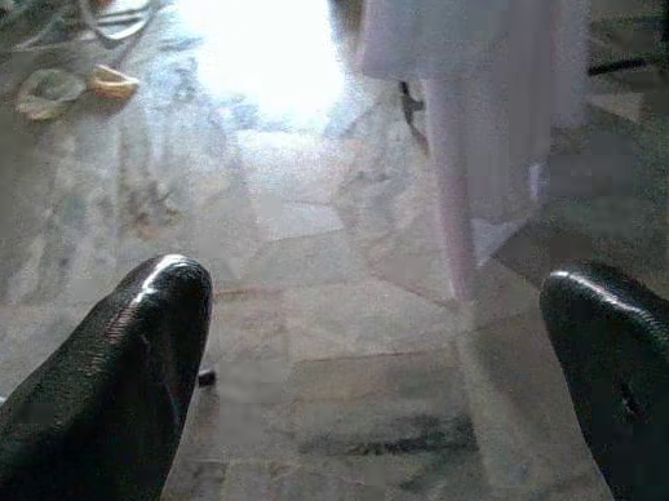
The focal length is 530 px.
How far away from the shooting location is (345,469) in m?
0.72

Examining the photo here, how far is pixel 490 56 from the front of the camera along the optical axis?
0.59 meters

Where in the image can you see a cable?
[153, 5]

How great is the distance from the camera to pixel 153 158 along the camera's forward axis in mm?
1229

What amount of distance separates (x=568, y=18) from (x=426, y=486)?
0.69 metres

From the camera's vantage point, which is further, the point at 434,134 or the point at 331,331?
the point at 331,331

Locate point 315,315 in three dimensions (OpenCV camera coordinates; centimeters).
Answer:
(-3.2, 11.2, 88.4)

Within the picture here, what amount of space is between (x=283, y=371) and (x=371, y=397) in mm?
149

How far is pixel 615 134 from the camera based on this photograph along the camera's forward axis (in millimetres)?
1001

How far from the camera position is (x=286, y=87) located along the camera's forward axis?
1.31m

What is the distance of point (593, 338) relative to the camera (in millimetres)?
81

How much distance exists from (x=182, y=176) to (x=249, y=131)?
0.625ft

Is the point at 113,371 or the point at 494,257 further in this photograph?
the point at 494,257

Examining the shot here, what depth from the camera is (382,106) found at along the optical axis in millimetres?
1195

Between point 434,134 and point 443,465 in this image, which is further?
point 443,465

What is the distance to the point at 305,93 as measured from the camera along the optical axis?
128.0 centimetres

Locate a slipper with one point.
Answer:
(115, 79)

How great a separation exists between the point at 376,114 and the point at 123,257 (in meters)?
0.62

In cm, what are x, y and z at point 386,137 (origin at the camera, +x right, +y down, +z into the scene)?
(11.3, -24.3, 112.7)
